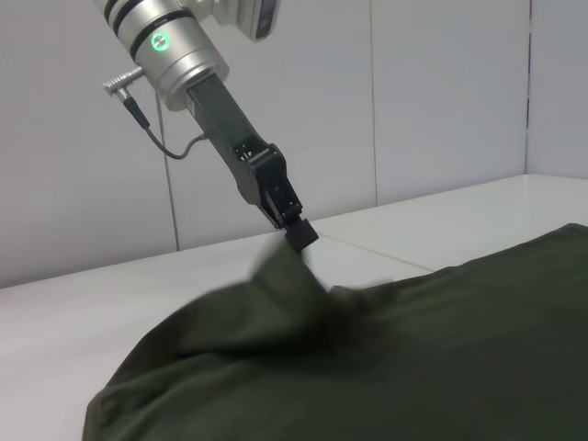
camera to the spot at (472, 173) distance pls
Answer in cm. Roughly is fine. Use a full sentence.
The spot at (472, 173) is at a depth of 116 centimeters.
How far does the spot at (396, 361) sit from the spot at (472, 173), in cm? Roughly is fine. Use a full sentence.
The vector from the spot at (472, 173) to the spot at (396, 361) has a length of 80 centimeters.
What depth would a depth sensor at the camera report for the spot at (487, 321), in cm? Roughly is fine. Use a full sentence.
The range from the camera to the spot at (487, 321) is 51 centimeters.
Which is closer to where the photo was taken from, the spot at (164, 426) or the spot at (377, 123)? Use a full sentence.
Of the spot at (164, 426) and the spot at (377, 123), the one in front from the camera's view is the spot at (164, 426).
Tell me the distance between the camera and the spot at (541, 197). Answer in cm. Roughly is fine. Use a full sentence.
Measured from the camera, the spot at (541, 197) is 102 centimeters away.
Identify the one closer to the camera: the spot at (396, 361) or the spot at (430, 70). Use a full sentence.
Looking at the spot at (396, 361) and the spot at (430, 70), the camera sits closer to the spot at (396, 361).
